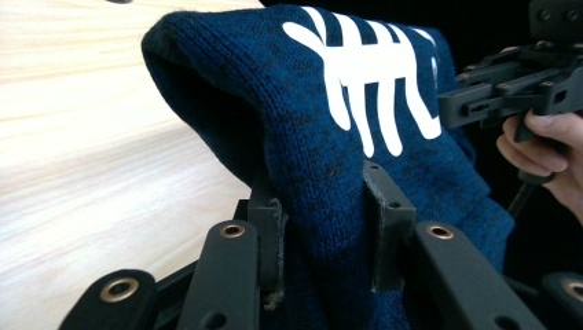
**Locate the blue knit with one point.**
(323, 180)

